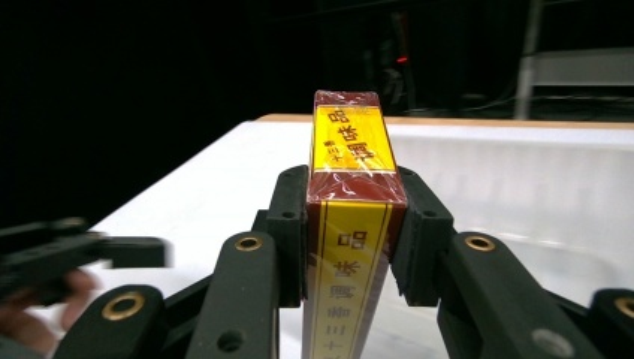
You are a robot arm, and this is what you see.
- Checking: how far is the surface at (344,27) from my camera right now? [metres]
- 1.454 m from the camera.
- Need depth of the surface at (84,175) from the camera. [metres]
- The surface at (84,175) sits about 0.937 m away.
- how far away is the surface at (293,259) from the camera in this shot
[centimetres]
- It's roughly 7.6 cm from the lens.
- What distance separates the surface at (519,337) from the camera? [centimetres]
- Maybe 4.5 cm.
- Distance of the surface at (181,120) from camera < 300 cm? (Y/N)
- Y
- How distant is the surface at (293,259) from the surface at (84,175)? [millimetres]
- 1091 mm or so.
